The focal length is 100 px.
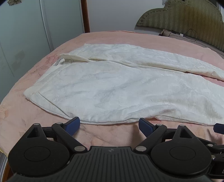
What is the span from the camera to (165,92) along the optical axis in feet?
0.698

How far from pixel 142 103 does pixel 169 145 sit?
0.140m

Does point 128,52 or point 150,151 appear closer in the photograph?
point 150,151

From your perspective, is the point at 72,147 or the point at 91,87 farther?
the point at 91,87

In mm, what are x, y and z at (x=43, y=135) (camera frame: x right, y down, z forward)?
(-56, 35, 68)

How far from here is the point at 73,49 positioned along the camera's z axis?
1.420 feet

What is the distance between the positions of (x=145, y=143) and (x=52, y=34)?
45.19 inches

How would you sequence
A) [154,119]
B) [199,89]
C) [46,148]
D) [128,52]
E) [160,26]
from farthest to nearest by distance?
[160,26] > [128,52] > [199,89] > [154,119] > [46,148]

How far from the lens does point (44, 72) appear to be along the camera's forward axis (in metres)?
0.300

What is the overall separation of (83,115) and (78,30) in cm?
148.9

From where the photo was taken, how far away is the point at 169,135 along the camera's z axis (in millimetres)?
89

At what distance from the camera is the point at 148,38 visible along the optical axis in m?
0.563

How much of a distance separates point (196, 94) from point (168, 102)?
90 millimetres

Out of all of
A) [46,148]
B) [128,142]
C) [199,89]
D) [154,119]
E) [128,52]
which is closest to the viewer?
[46,148]

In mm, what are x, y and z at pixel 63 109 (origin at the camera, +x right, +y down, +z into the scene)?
(-90, 31, 180)

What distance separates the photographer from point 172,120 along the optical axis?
0.161m

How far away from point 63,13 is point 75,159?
1.367 metres

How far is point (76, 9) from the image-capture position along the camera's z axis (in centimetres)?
103.0

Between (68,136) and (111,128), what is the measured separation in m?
0.097

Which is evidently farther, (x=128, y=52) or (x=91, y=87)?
(x=128, y=52)

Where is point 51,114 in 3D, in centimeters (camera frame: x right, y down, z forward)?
(-11.9, 4.2, 18.1)

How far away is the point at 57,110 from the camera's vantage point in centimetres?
18.3

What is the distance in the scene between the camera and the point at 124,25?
1301 mm
